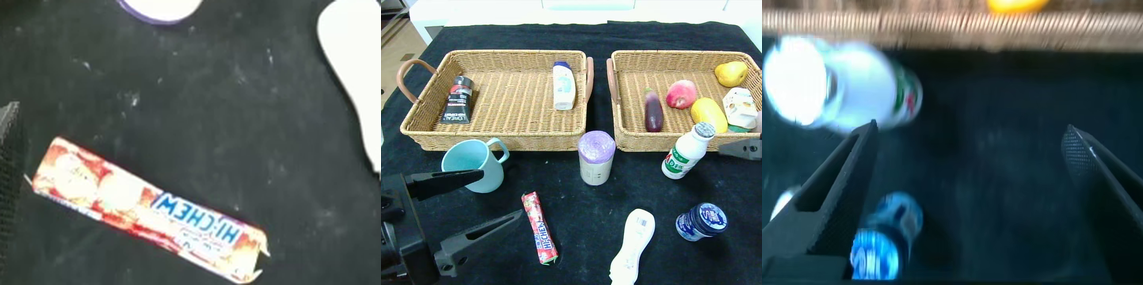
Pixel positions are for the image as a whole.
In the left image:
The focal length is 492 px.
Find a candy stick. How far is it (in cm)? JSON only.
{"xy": [146, 210], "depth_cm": 25.4}
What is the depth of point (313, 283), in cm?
28.2
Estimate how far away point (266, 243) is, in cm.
28.3
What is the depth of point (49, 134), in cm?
27.4
